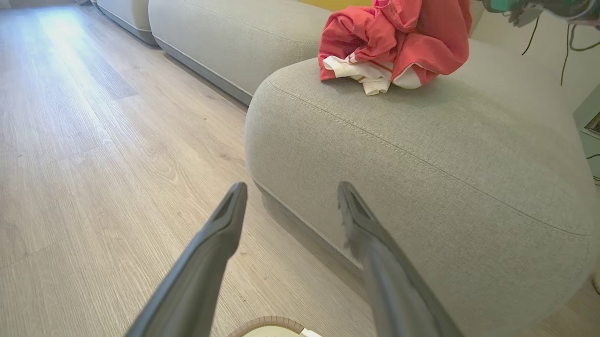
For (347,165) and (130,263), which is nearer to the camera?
(347,165)

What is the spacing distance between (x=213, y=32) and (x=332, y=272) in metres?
0.910

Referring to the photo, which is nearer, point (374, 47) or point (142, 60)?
point (374, 47)

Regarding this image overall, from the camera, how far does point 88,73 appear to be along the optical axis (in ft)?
3.546

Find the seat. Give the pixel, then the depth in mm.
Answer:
(422, 164), 282 mm

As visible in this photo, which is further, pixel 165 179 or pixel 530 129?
pixel 165 179

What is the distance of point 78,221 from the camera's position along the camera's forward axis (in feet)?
1.701

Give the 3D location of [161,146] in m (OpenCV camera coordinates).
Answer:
(-0.449, -0.046, 0.746)

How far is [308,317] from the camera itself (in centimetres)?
43.2

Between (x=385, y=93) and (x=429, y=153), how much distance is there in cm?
11.8

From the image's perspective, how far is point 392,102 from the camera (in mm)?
337

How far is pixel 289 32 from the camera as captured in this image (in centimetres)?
67.5

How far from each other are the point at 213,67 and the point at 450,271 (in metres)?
1.017

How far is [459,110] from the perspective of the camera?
33.3 cm

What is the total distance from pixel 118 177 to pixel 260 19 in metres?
0.650

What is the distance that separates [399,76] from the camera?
0.319m

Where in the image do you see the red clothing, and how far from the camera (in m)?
(398, 41), 0.321 m

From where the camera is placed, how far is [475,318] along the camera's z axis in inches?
11.46

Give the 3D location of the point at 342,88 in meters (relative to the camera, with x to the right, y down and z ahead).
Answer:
(0.072, -0.116, 0.365)
